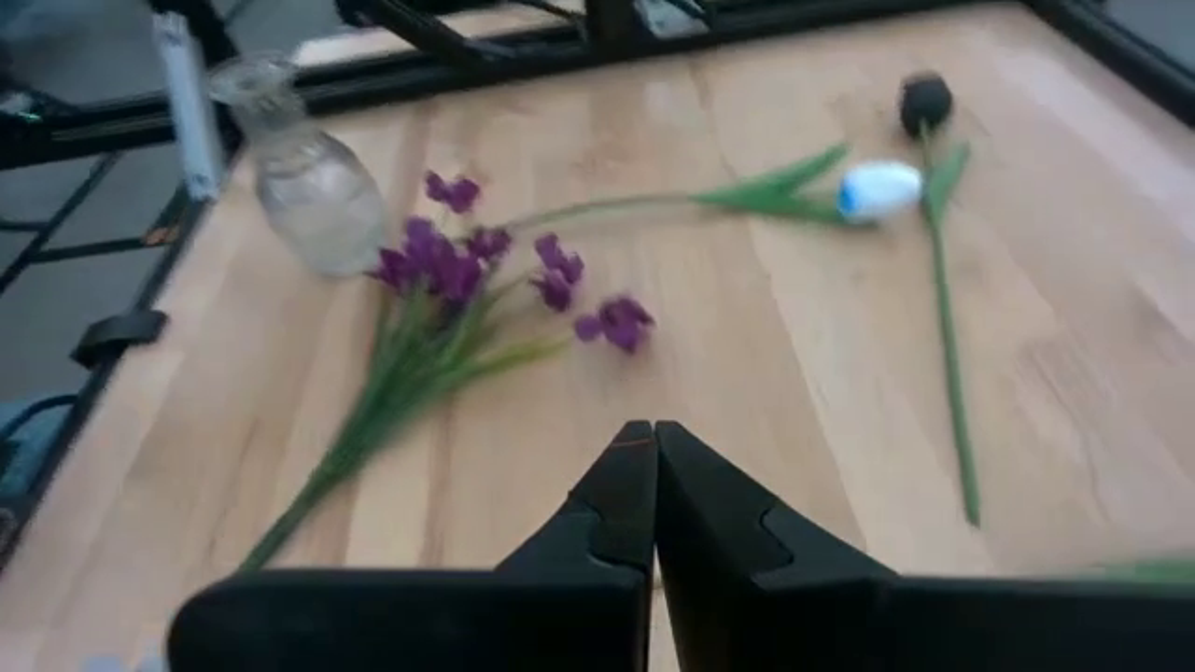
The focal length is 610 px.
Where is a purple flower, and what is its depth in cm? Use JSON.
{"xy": [620, 323], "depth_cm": 32.5}
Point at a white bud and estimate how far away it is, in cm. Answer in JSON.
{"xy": [882, 183], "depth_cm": 35.4}
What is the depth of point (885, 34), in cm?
53.1
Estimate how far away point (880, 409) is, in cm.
29.6
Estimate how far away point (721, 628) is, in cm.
6.9
